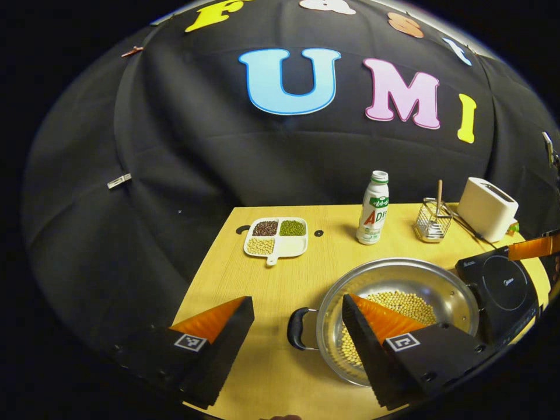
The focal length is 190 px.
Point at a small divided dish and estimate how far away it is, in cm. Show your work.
Pixel: (291, 245)
Opposite edges: (244, 241), (307, 241)
Size in pixels = 307 − 244 = 63 px
Real size ≈ 16.3 cm
Depth = focal length × real size / size in pixels = 190 × 16.3 / 63 = 49.2 cm
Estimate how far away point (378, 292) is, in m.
0.294
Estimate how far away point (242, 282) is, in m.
0.366
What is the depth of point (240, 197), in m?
0.682
